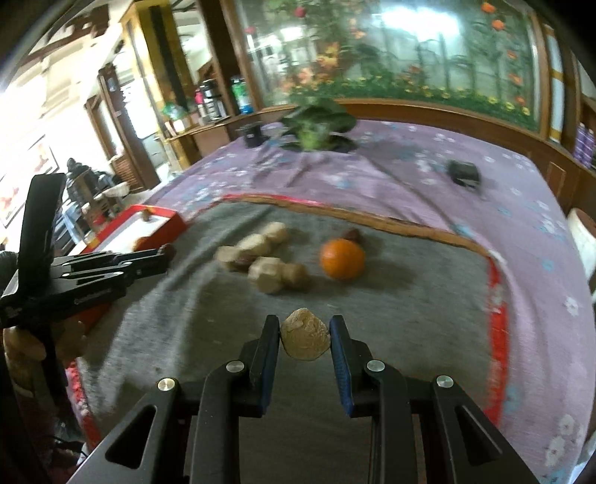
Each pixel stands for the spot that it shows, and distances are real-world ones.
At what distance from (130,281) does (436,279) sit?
25.2 centimetres

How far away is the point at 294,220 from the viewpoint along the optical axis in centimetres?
26.0

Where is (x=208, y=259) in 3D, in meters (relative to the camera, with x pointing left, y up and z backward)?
(0.105, 0.006, -0.247)

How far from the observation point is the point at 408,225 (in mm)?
212

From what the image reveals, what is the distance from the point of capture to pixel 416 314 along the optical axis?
0.15m

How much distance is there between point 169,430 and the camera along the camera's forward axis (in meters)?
0.04

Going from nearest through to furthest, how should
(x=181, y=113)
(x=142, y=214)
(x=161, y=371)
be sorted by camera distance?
1. (x=161, y=371)
2. (x=142, y=214)
3. (x=181, y=113)

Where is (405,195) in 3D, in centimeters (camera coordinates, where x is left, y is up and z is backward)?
(-12.6, 8.4, -24.8)

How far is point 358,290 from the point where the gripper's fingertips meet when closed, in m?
0.07

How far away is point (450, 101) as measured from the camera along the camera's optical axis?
0.76 metres

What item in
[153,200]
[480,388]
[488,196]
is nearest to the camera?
[480,388]

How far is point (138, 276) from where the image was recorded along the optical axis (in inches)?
6.68

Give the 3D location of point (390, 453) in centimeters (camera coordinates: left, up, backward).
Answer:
(-2.1, -4.5, -3.8)

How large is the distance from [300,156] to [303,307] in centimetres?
33.7

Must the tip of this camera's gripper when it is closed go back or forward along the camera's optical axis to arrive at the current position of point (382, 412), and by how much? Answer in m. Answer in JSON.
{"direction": "back", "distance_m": 0.077}

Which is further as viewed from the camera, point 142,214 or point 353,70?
point 353,70

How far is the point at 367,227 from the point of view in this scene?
8.96 inches

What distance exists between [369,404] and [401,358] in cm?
9.0

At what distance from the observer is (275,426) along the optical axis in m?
0.12

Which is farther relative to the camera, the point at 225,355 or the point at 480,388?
the point at 225,355

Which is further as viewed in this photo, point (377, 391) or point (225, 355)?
point (225, 355)

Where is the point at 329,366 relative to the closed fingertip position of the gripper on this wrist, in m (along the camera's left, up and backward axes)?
(-0.019, -0.033, -0.017)

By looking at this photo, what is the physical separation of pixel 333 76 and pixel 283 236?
4.313ft

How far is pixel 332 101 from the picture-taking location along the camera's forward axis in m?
0.34

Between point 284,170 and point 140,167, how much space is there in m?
3.78

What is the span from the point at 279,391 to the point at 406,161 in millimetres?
384

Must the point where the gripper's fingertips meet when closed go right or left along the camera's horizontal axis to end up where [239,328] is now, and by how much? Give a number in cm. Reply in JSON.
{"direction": "left", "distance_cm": 5.2}
